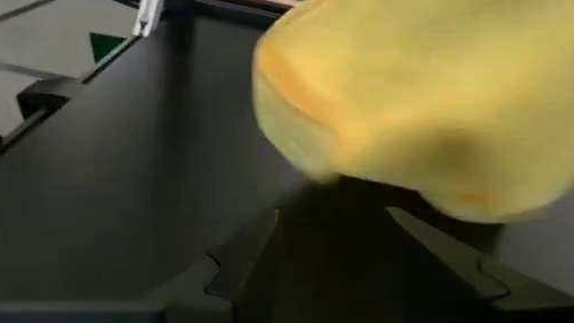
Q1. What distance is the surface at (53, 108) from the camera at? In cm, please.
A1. 30 cm

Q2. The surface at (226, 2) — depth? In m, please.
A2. 0.53 m

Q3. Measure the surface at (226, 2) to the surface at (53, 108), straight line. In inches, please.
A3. 12 in

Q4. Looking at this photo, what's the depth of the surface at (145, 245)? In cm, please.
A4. 21 cm

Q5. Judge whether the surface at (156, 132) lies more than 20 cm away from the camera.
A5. Yes

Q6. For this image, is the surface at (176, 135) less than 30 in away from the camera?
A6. Yes

